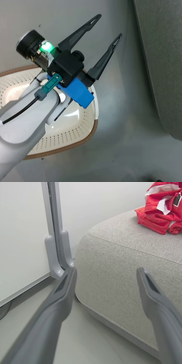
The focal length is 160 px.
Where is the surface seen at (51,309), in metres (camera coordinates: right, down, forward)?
(-0.019, 0.017, 0.079)

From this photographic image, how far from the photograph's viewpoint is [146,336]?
371 mm

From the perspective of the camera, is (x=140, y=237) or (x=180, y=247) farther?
(x=140, y=237)

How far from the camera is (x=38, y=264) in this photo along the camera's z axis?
0.65 m

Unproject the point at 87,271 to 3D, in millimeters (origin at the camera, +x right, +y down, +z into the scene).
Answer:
(-9, -5, 422)

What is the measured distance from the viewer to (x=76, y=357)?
0.49 m

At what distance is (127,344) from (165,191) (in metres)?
0.46

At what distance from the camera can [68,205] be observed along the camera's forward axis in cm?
65.2

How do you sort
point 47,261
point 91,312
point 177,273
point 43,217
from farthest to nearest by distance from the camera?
point 47,261 > point 43,217 > point 91,312 > point 177,273

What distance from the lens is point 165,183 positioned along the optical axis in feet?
0.99

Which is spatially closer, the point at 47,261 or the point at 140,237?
the point at 140,237

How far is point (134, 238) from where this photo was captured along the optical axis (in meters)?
0.34

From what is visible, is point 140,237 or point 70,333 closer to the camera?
point 140,237

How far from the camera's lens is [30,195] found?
1.684 feet

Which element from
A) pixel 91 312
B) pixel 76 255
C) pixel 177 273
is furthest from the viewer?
pixel 91 312

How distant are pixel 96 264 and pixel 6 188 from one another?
1.118ft

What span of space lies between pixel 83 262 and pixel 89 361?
0.29 m

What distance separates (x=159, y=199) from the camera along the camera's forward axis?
326 mm

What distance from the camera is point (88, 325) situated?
57.7cm

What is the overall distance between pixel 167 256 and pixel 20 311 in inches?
22.75

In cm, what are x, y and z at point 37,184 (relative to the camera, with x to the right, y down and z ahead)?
(-17.7, -29.2, 51.5)

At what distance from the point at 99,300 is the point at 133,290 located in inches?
4.79

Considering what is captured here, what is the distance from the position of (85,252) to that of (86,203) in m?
0.41
